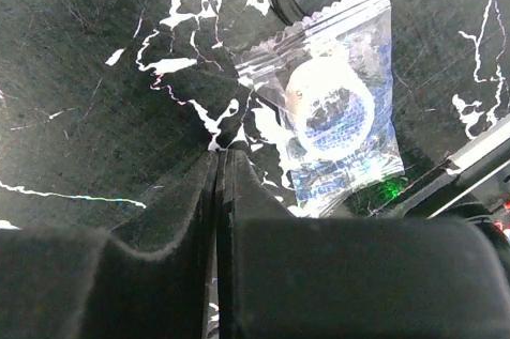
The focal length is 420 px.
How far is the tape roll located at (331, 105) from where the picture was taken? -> It's about 14.1 centimetres away.
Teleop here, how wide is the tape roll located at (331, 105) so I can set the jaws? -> Roughly 2.8 centimetres.
